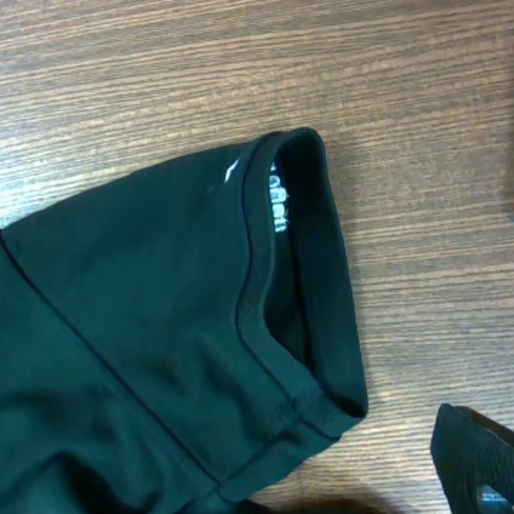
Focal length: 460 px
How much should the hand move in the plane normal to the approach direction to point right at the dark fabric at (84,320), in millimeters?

It's 67 mm to the left and 51 mm down.

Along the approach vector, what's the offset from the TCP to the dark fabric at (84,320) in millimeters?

119 mm ahead.

